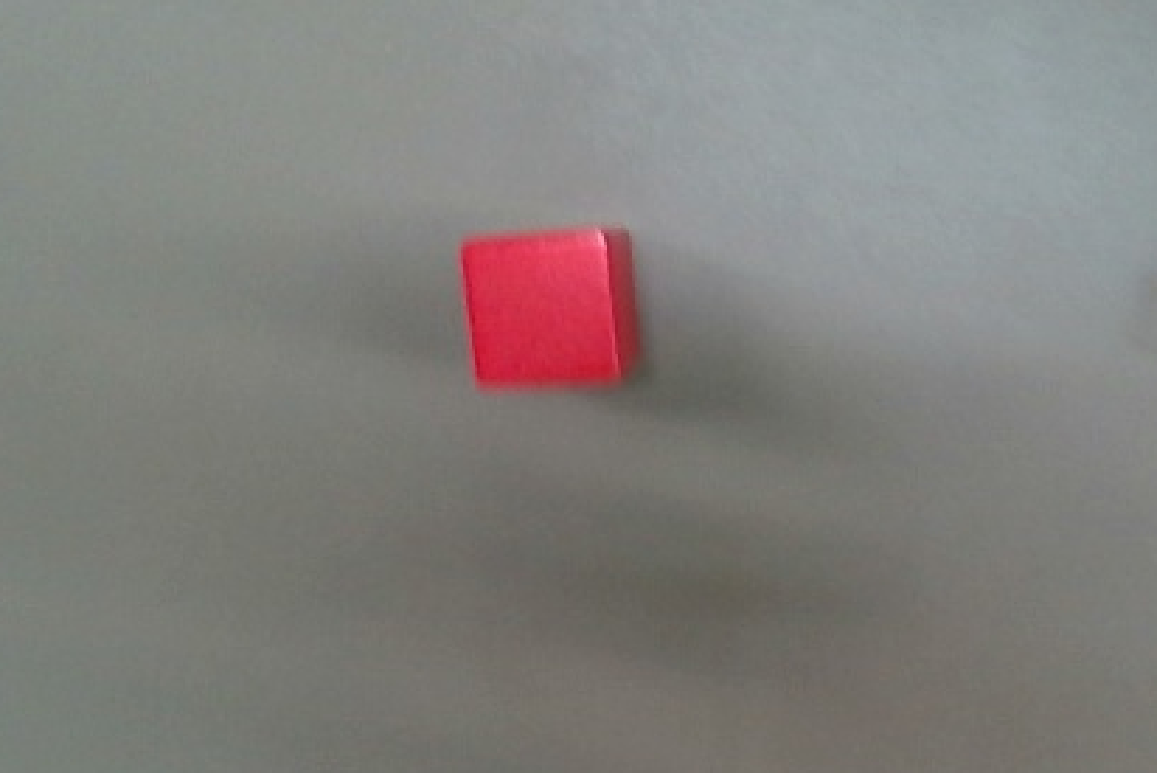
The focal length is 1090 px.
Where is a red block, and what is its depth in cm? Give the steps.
Position in the image: (551, 302)
Edges: (544, 234), (556, 383)
Size in pixels = sqrt((556 - 544)**2 + (383 - 234)**2) = 149 px
True size ~ 4.7 cm
Depth = focal length * true size / size in pixels = 1090 * 4.7 / 149 = 34.4 cm
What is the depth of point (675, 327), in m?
0.392
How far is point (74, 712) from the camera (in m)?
0.448
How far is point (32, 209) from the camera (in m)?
0.394
